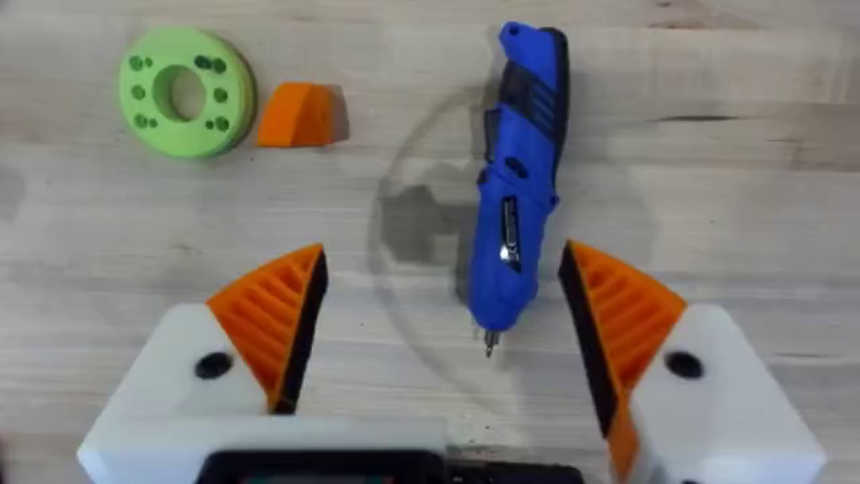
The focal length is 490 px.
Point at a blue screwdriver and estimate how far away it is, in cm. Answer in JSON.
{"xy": [527, 120], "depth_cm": 31.1}
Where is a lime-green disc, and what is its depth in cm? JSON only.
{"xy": [175, 49], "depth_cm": 32.9}
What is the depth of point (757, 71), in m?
0.334
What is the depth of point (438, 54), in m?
0.341
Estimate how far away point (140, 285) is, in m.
0.386
